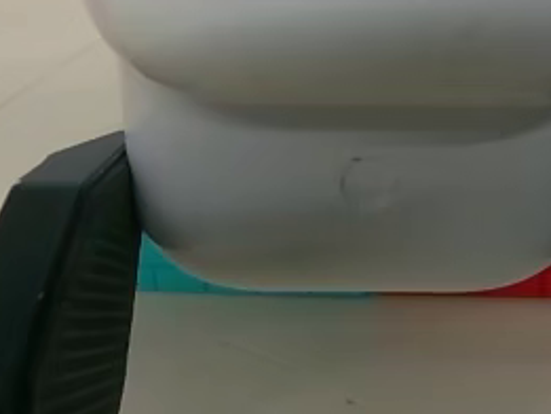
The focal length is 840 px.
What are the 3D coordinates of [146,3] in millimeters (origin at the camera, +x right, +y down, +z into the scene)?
(-11, -18, 70)

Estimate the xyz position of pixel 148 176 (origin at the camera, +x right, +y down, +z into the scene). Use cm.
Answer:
(-1.3, -0.3, 8.6)

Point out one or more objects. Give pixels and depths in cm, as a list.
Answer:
- white case [378, 77]: 7.1 cm

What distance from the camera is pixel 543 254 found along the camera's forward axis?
87 millimetres

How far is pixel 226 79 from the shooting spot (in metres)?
0.073

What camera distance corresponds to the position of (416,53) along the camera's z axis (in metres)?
0.069

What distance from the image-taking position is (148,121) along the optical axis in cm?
8.3

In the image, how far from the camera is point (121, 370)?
0.280 ft

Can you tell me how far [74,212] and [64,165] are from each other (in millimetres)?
11

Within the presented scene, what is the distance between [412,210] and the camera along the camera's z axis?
0.273 feet

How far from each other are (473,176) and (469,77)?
13 millimetres

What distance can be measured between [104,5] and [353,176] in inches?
1.13

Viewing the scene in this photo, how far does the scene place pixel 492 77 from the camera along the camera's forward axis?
7.1cm

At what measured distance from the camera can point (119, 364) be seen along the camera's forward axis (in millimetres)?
85

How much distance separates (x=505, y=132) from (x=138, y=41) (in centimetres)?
3.6
